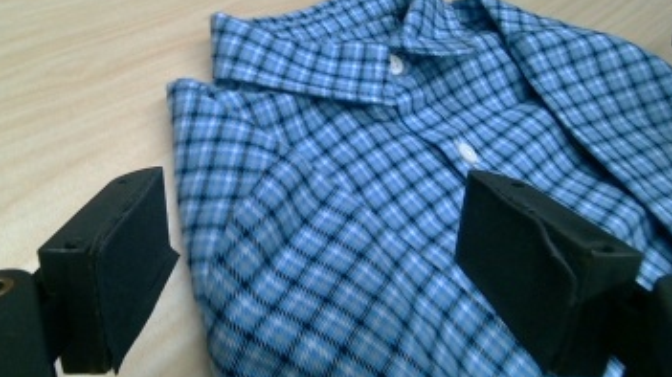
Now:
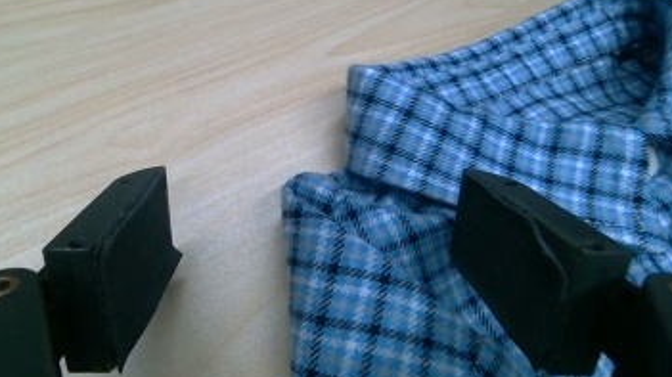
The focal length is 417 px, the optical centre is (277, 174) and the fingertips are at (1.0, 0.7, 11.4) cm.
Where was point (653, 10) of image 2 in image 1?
out of view
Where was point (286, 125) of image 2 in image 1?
[175, 60]
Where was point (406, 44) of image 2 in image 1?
[258, 12]
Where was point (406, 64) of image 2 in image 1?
[254, 19]
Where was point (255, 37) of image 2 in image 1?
[152, 8]
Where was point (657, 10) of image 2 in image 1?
out of view
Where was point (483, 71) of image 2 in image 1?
[308, 24]
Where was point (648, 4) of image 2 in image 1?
out of view
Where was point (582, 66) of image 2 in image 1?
[374, 21]
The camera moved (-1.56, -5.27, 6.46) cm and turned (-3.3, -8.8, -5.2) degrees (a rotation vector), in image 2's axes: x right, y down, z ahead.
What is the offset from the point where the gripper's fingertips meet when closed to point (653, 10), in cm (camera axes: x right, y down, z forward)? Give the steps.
In image 1: out of view, so can't triangulate
Depth by eye ≈ 15.1 cm
Right of the camera = (x - centre x) * depth / focal length = (653 - 277) * 15.1 / 417 = 13.6 cm
Down from the camera = (y - centre y) * depth / focal length = (10 - 174) * 15.1 / 417 = -5.9 cm
Offset = (right, down, depth) - fingertips = (13.6, -5.9, 15.1) - (1.0, 0.7, 11.4) = (12.6, -6.6, 3.7) cm
Between the fingers? no
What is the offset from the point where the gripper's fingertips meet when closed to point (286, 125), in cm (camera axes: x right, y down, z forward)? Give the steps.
In image 1: (175, 60)
Lens distortion: small
Without the rotation = (175, 60) rotated by (3.3, 8.8, 5.2) degrees = (251, 31)
Disparity in y = 31 - 125 = -94 px
Pixels from centre = 31 - 174 = -143 px
Depth = (focal length * move down - pixels from centre * move ahead) / disparity = (417 * (-5.27) - (-143) * 6.46) / (-94) = (-2197.59 - (-923.78)) / (-94) = -1273.81 / (-94) = 13.6 cm
Right of the camera = (x - centre x) * depth / focal length = (286 - 277) * 13.6 / 417 = 0.3 cm
Down from the camera = (y - centre y) * depth / focal length = (125 - 174) * 13.6 / 417 = -1.6 cm
Offset = (right, down, depth) - fingertips = (0.3, -1.6, 13.6) - (1.0, 0.7, 11.4) = (-0.7, -2.3, 2.2) cm
Between the fingers? no
